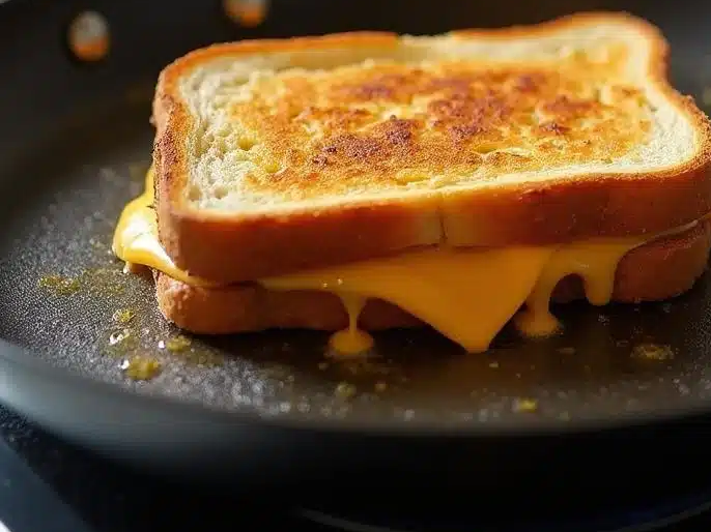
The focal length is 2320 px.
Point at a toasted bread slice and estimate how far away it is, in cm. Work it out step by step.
Pixel: (422, 147)
Edges: (154, 161), (708, 123)
Size in the image = √((708 - 154)² + (161 - 123)²) = 555 px
True size ≈ 12.0 cm
Distance = focal length × true size / size in the image = 2320 × 12.0 / 555 = 50.2 cm
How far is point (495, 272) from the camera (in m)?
0.464
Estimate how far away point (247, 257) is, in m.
0.461
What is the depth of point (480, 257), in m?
0.467
